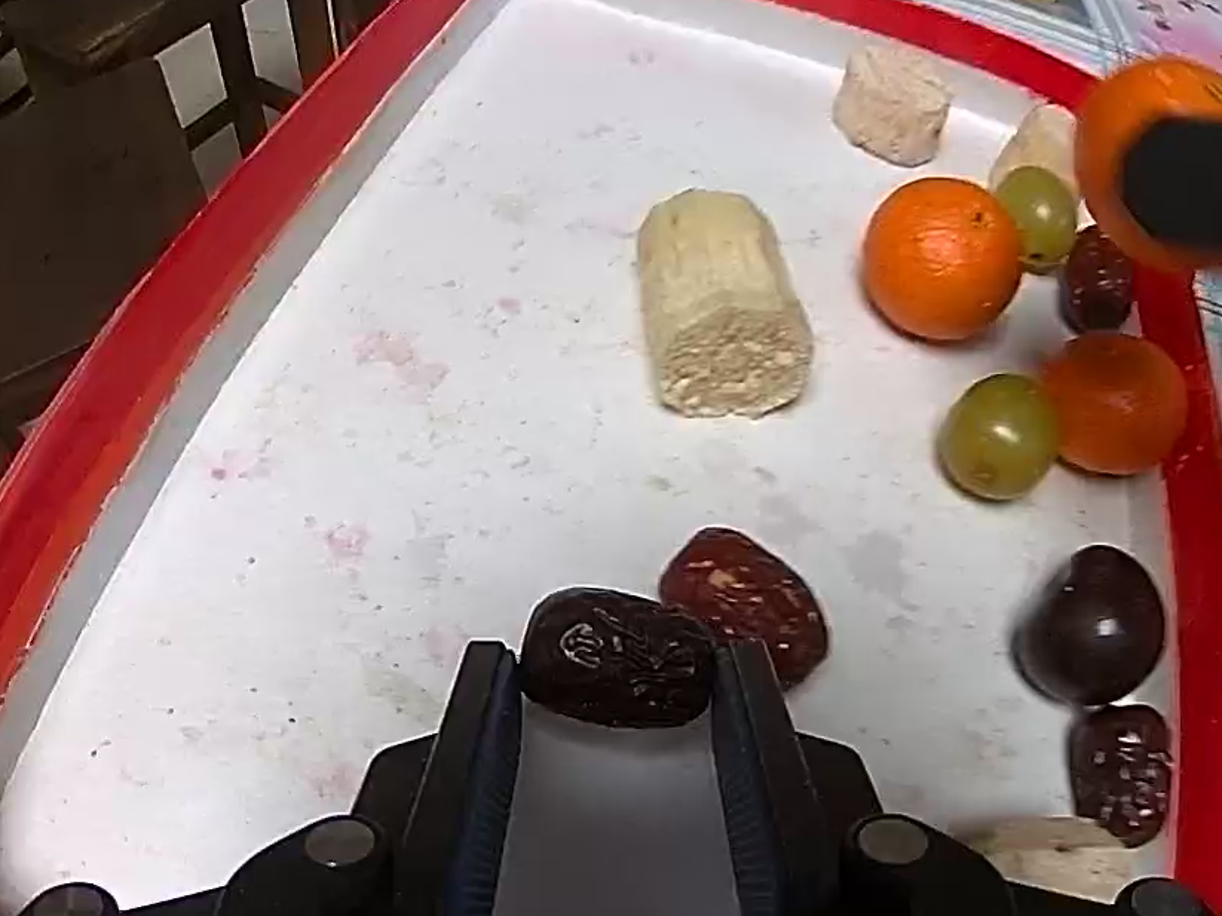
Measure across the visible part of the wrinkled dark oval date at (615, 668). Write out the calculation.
Actual size: about 1.8 cm
Edges: (602, 723), (634, 596)
Size in pixels = sqrt((634 - 602)^2 + (723 - 596)^2) = 131 px
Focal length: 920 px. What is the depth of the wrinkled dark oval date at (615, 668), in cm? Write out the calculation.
Depth = focal length * actual size / size in pixels = 920 * 1.8 / 131 = 12.6 cm
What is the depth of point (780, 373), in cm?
17.3
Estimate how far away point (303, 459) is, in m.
0.166
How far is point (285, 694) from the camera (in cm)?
14.0
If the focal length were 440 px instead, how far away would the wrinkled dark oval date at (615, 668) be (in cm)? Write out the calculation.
Depth = focal length * actual size / size in pixels = 440 * 1.8 / 131 = 6.0 cm
